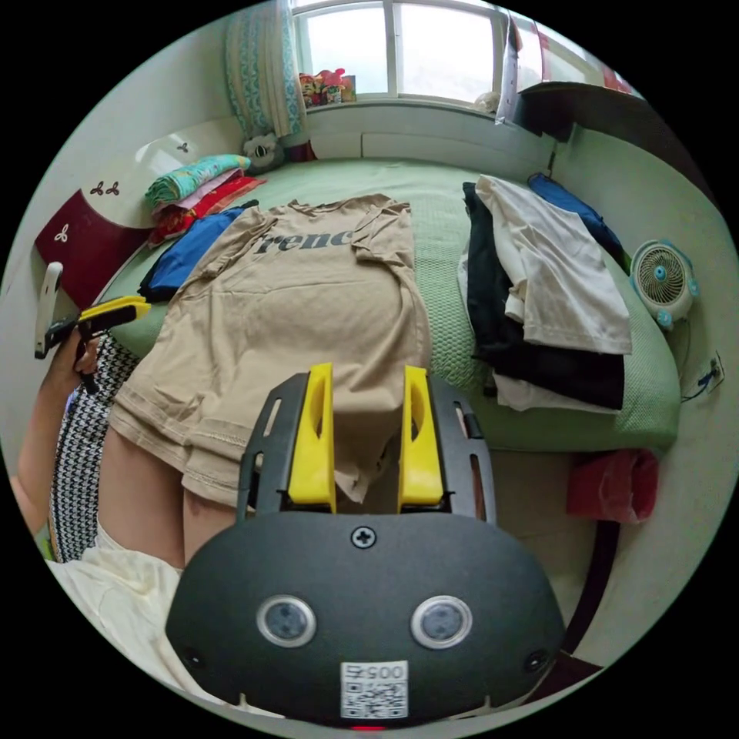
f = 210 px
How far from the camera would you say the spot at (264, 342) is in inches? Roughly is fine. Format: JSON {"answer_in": 11}
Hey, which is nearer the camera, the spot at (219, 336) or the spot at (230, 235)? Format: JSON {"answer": "spot at (219, 336)"}
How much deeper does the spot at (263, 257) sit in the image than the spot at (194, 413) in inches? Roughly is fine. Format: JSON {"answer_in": 6}
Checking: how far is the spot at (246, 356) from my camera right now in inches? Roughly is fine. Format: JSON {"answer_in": 11}
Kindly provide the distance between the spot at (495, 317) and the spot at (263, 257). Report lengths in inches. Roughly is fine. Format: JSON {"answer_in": 18}
